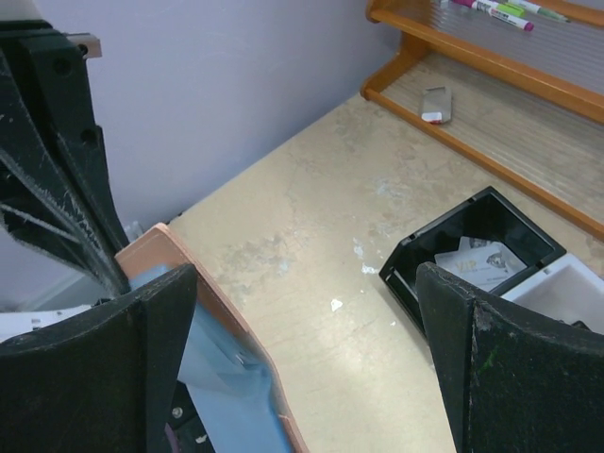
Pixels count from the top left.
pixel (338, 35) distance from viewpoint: 67 cm
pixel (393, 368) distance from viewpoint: 47 cm
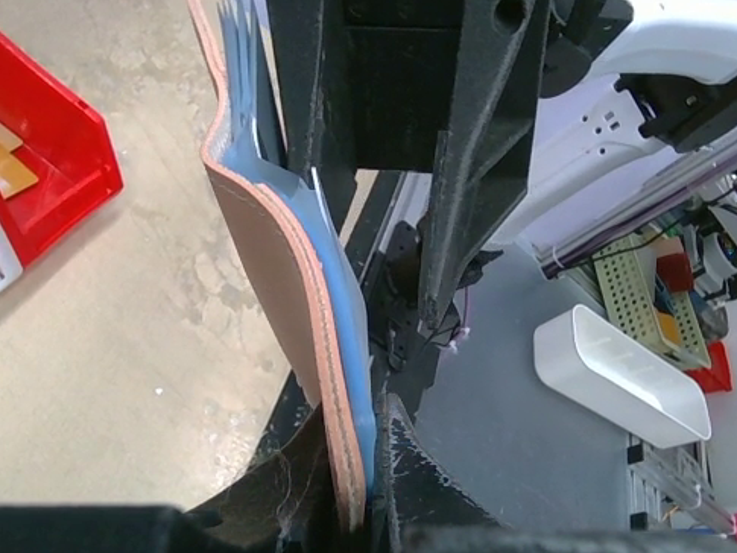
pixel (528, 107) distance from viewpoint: 18 cm
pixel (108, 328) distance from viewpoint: 49 cm
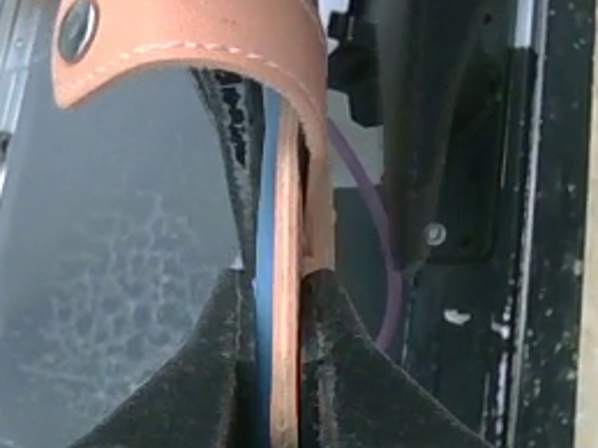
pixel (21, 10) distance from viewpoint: 89 cm
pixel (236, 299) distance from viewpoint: 13 cm
